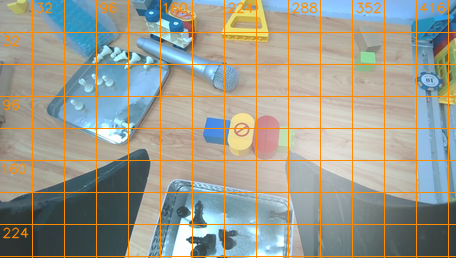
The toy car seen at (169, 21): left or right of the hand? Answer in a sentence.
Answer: To reach the toy car seen at (169, 21), the hand has to go left.
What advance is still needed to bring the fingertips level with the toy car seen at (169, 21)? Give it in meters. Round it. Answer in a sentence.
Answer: The forward distance from the fingertips along the gripper's pointing direction to the toy car seen at (169, 21) is 0.37 m.
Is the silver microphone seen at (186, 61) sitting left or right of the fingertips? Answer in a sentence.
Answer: With the gripper as reference, the silver microphone seen at (186, 61) sits to the left.
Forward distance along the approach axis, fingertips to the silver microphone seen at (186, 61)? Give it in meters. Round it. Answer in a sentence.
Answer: The axial distance from the jaws to the silver microphone seen at (186, 61) is 0.28 m.
